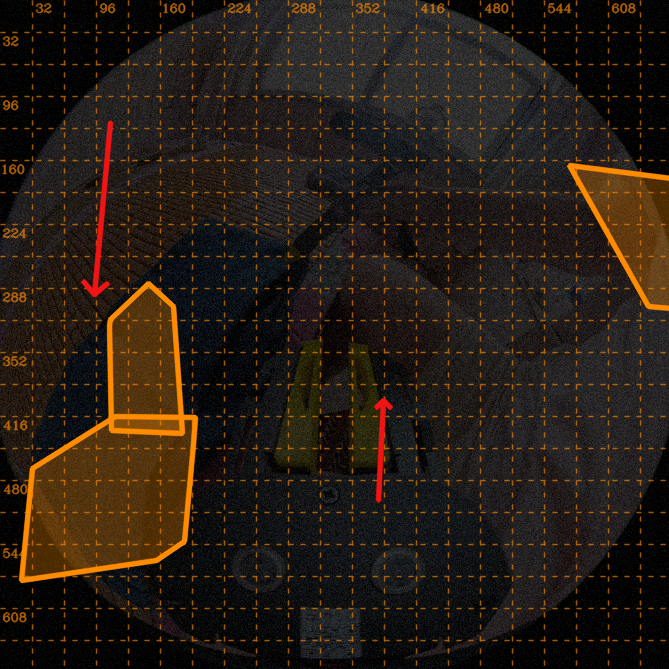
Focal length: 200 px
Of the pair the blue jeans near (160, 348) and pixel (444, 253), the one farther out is pixel (444, 253).
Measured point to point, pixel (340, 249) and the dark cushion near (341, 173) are 436 mm apart.
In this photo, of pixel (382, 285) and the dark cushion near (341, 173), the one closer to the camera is pixel (382, 285).
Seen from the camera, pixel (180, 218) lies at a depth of 371 mm.
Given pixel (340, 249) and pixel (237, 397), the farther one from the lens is pixel (340, 249).
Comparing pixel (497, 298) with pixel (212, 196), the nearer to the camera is pixel (212, 196).
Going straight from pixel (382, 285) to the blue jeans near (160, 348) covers 395 mm.
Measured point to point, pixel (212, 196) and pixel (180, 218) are 157 mm apart.
